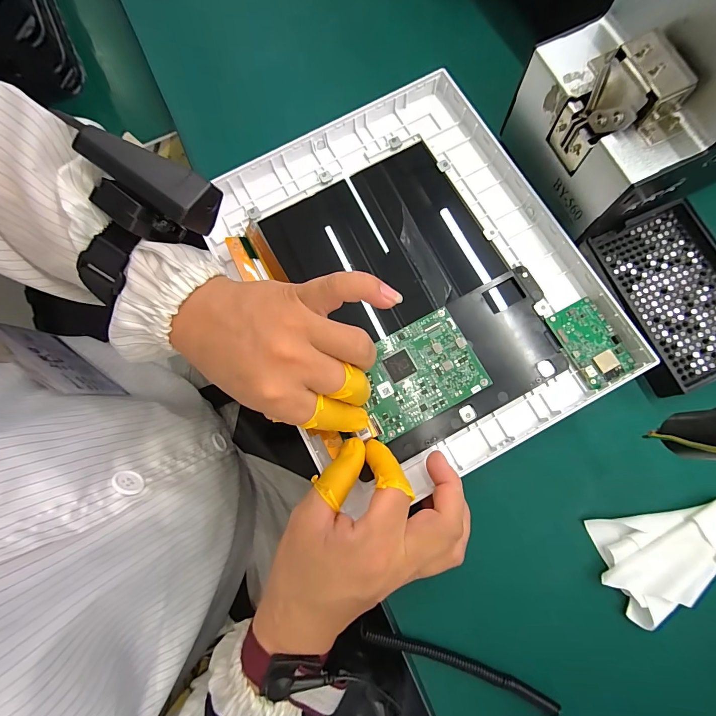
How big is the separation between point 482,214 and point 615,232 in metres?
0.110

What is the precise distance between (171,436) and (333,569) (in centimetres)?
18.1

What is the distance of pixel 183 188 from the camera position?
0.630 ft

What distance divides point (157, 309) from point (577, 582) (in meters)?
0.332

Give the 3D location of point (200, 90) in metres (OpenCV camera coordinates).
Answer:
(-0.345, -0.588, 0.787)

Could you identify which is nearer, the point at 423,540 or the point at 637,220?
the point at 423,540

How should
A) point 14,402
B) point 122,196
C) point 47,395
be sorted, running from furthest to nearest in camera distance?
point 47,395 → point 14,402 → point 122,196

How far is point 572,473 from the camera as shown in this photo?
25.6 centimetres

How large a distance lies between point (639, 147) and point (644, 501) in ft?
0.810

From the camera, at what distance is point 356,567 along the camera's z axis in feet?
0.613

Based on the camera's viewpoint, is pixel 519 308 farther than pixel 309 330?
Yes

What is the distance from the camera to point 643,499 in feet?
0.817

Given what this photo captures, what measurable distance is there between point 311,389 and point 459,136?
0.897ft

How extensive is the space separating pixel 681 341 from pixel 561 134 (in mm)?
181

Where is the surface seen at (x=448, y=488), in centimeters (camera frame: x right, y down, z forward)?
(5.7, 8.3, 21.3)

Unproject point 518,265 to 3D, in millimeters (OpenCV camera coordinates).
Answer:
(130, -74, 278)

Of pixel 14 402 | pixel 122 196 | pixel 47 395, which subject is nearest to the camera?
pixel 122 196

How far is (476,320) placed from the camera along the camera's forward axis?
267 mm

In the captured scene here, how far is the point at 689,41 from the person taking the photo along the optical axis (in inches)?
8.11

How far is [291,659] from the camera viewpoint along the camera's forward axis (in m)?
0.200

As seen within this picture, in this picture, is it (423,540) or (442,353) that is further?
(442,353)

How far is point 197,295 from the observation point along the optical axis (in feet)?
0.671

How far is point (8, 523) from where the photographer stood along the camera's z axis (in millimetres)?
175
